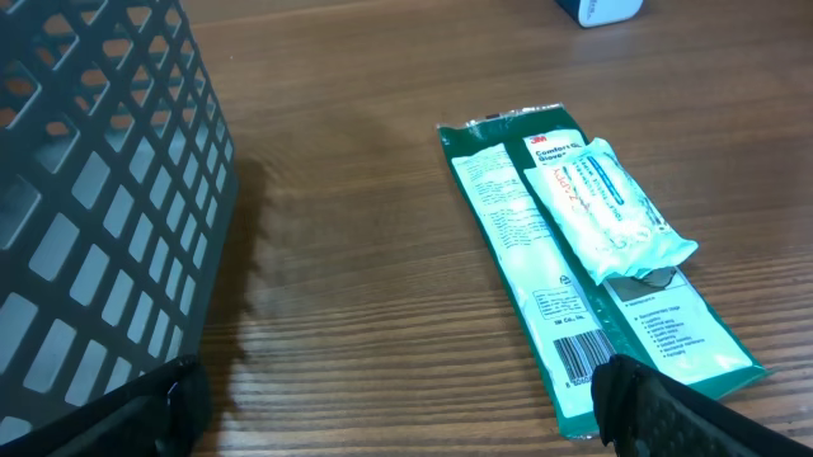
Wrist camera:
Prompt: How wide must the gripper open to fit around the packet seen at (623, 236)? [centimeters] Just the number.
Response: 6.7

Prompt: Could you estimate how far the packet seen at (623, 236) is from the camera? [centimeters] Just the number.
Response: 29.6

